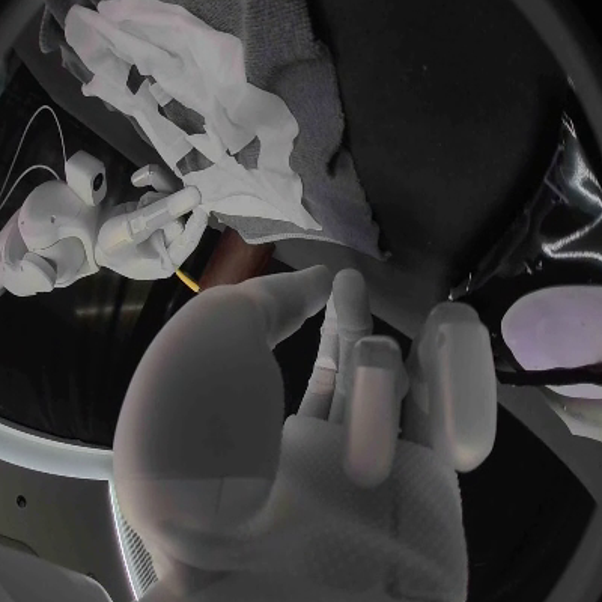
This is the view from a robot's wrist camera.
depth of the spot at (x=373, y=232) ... 12.4 cm.
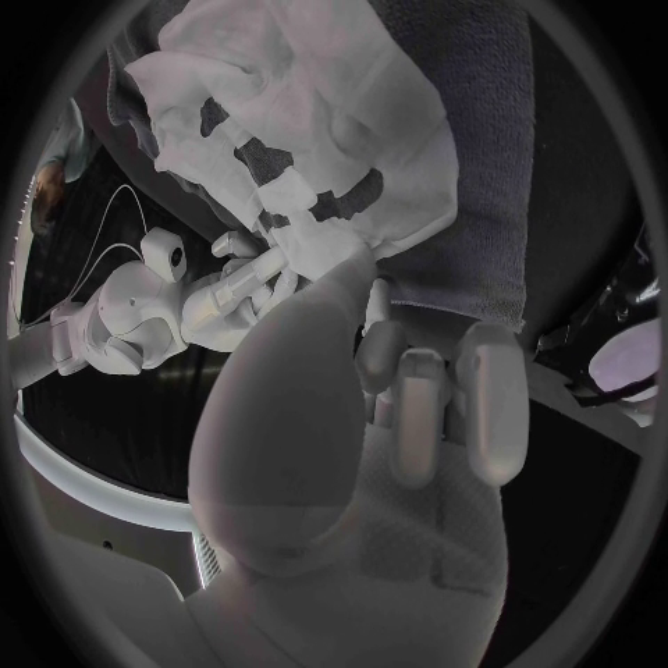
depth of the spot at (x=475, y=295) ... 10.9 cm.
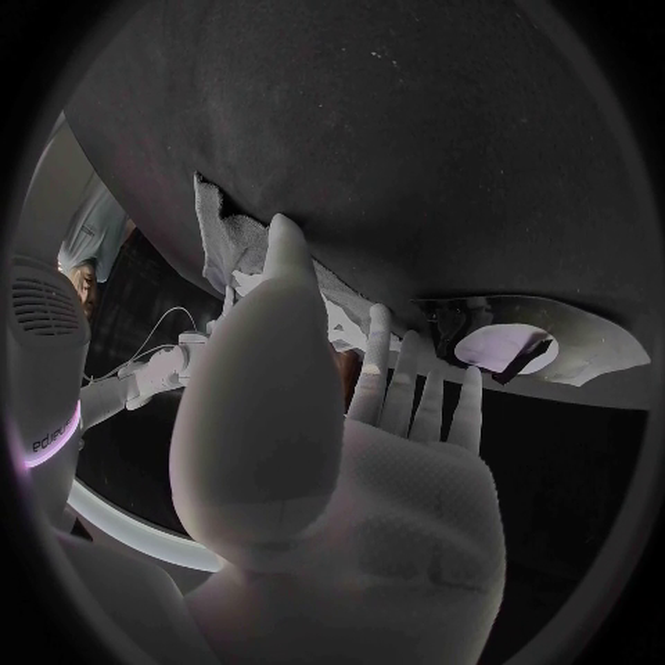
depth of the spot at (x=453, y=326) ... 11.5 cm.
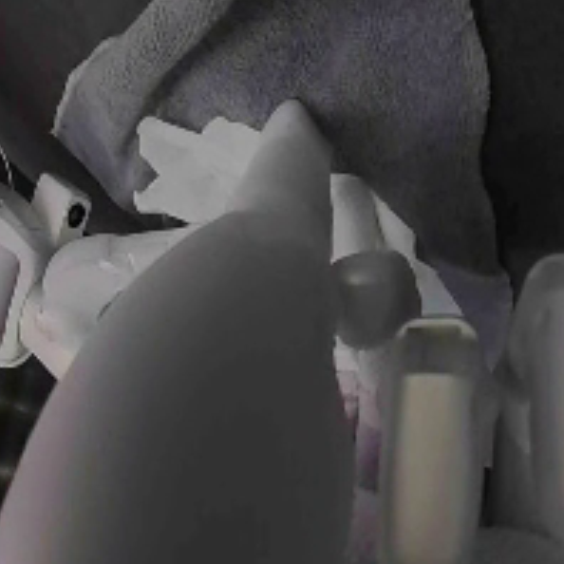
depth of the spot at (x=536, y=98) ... 7.1 cm.
